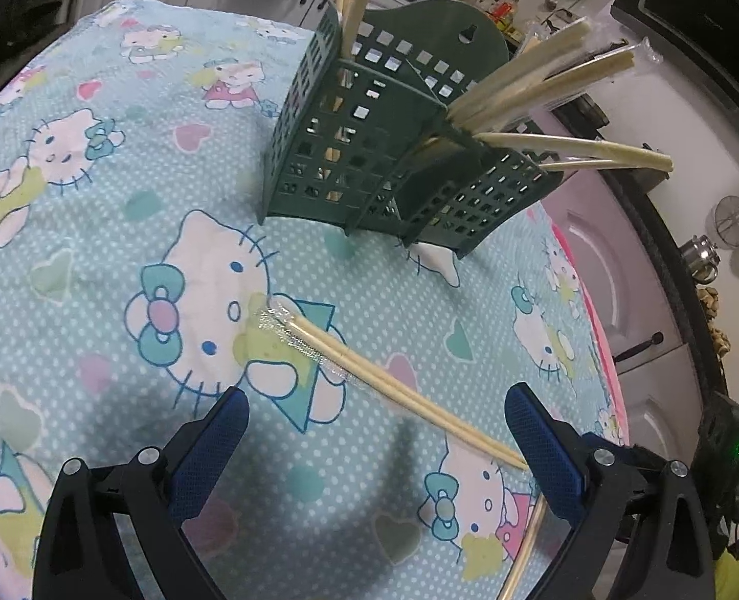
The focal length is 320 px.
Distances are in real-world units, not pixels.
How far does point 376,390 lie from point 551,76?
0.564 feet

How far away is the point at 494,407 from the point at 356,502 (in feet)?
0.395

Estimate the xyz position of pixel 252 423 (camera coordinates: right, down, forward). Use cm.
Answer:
(-5.1, 5.3, 12.3)

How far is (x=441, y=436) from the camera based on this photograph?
167mm

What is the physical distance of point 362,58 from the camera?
6.01 inches

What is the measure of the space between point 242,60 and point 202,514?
0.392 meters

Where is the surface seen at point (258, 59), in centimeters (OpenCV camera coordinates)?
(-12.7, -27.4, 26.5)

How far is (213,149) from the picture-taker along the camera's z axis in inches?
7.03

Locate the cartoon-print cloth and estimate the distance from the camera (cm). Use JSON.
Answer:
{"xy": [117, 246], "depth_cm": 12.0}

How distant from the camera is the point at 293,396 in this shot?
0.138m

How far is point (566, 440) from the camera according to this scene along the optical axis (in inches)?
2.86

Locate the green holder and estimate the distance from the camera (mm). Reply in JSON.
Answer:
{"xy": [373, 149], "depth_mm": 149}

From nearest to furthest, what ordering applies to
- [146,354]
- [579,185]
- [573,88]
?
[573,88] < [146,354] < [579,185]

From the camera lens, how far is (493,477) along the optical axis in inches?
6.73

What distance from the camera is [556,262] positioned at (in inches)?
14.60

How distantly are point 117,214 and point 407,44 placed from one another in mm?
197

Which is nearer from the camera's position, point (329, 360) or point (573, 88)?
point (573, 88)

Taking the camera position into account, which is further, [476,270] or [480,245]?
[480,245]

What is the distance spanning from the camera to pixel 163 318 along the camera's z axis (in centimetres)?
12.1
